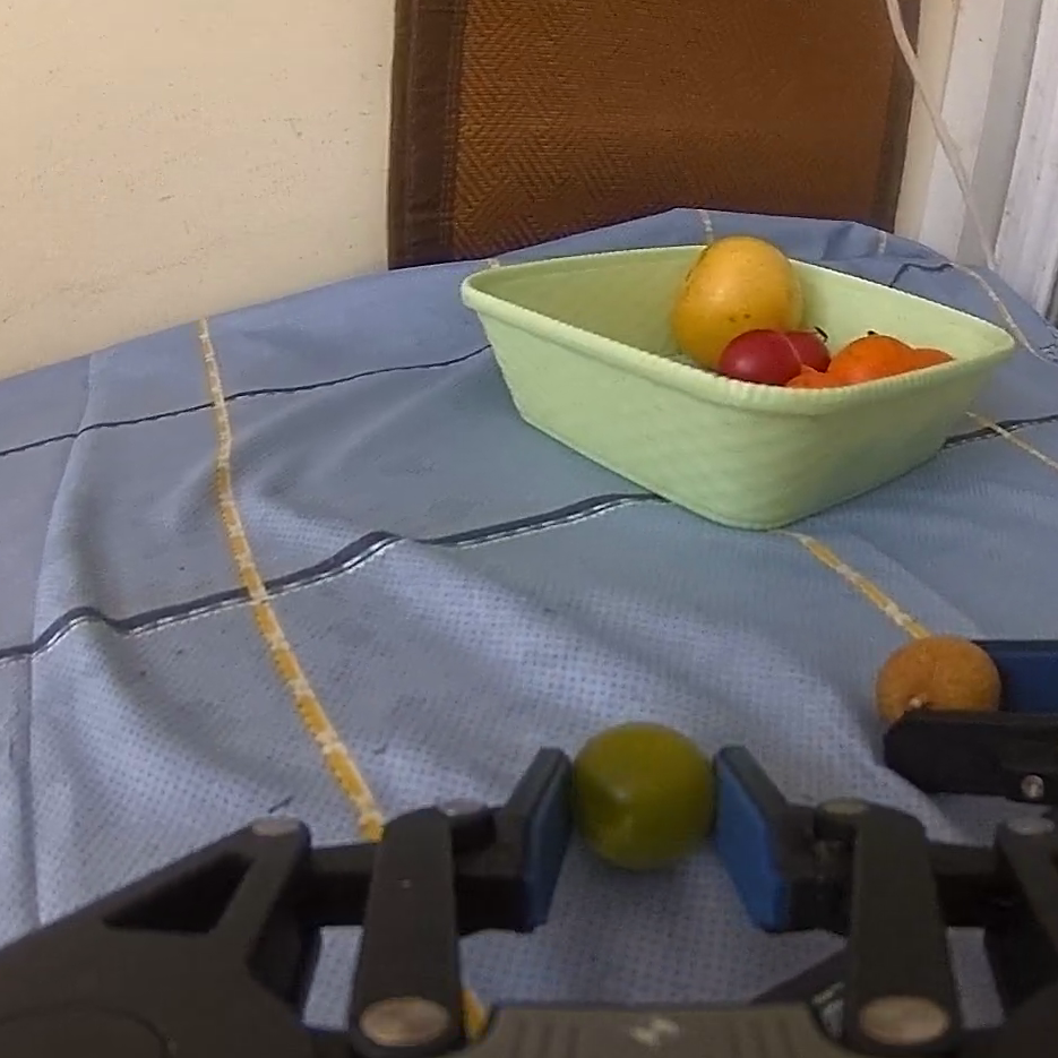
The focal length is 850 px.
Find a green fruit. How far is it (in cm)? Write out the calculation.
Location: (642, 788)
Opposite edges: (643, 723), (643, 869)
Apparent size = 869 - 723 = 146 px
Real size: about 2.6 cm
Depth = focal length * real size / apparent size = 850 * 2.6 / 146 = 15.1 cm
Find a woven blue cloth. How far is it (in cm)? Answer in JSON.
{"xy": [51, 696], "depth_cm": 16.8}
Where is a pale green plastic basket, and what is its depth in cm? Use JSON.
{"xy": [617, 389], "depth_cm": 25.3}
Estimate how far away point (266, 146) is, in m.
0.362
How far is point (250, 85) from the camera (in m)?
0.338
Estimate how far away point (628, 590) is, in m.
0.225
